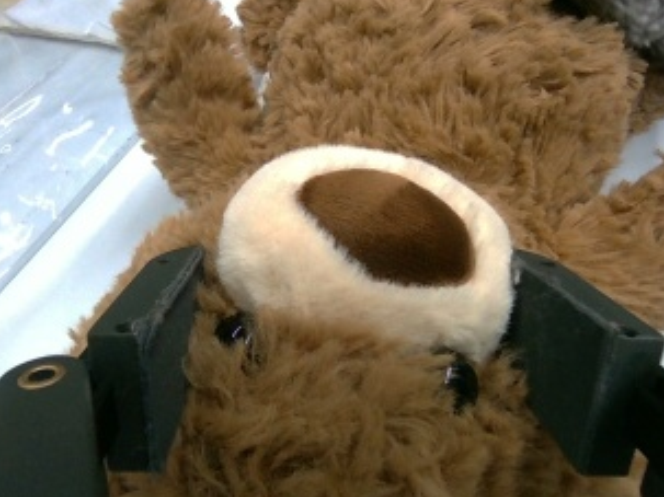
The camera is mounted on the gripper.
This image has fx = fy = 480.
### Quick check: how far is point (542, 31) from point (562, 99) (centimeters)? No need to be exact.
~3 centimeters

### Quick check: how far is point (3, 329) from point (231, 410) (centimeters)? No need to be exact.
~18 centimeters

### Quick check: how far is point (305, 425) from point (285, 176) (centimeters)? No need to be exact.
~5 centimeters

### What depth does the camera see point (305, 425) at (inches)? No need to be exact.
~3 inches

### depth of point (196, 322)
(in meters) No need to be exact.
~0.09 meters

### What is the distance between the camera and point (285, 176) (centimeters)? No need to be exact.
~10 centimeters

